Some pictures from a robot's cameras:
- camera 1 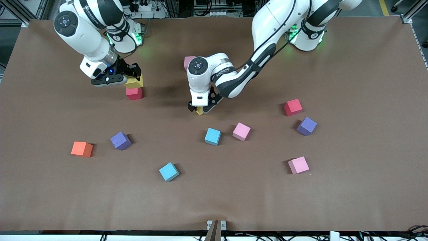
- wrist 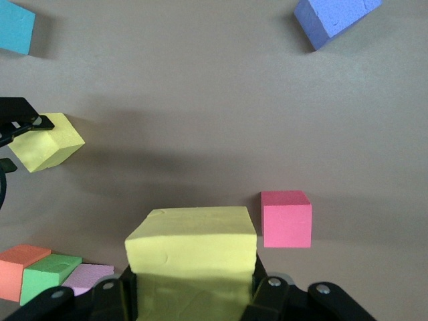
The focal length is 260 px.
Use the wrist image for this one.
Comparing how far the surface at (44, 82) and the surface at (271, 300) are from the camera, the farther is the surface at (44, 82).
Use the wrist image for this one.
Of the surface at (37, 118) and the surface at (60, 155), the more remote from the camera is the surface at (60, 155).
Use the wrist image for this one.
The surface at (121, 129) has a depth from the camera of 39.6 cm.
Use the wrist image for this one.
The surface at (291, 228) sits 33.1 cm from the camera.
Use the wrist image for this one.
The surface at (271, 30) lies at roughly 34.3 cm from the camera.
